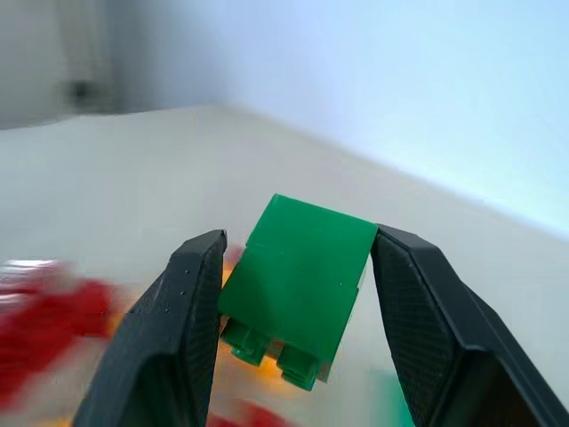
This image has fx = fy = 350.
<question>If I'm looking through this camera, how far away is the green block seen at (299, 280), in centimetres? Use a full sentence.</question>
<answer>The range from the camera to the green block seen at (299, 280) is 9.0 cm.</answer>
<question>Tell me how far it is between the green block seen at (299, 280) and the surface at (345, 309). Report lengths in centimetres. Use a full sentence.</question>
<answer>A straight line from the green block seen at (299, 280) to the surface at (345, 309) would be 1.3 cm long.</answer>
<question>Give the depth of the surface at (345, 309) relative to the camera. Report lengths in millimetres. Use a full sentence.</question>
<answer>The surface at (345, 309) appears at a camera distance of 86 mm.</answer>
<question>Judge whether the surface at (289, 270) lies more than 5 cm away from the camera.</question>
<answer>Yes</answer>
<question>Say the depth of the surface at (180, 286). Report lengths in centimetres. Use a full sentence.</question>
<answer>The camera sees the surface at (180, 286) at a depth of 6.8 cm.</answer>
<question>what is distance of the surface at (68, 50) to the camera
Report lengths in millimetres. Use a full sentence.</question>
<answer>The estimated depth of the surface at (68, 50) from the camera is 860 mm.</answer>
